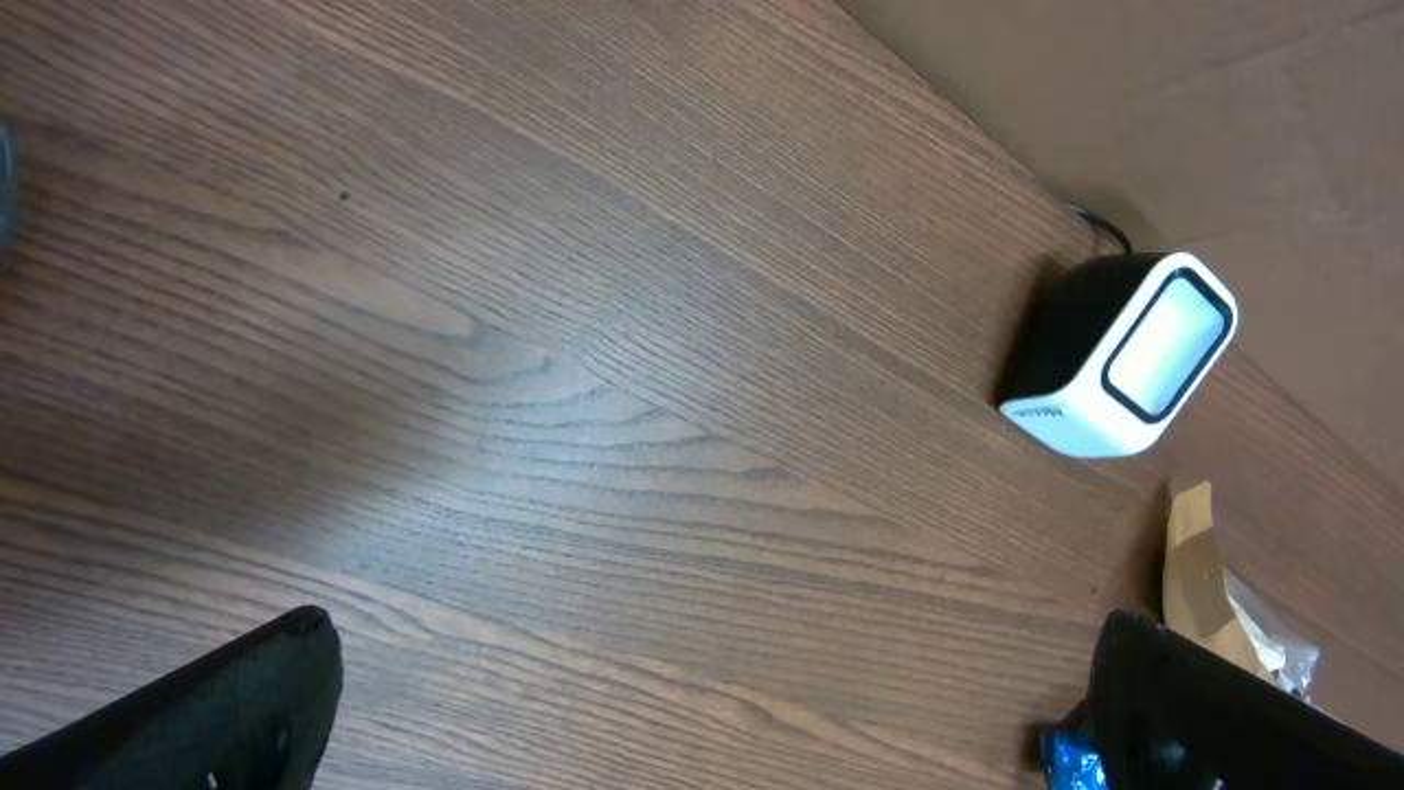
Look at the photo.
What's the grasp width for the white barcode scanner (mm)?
106 millimetres
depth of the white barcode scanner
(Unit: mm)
410 millimetres
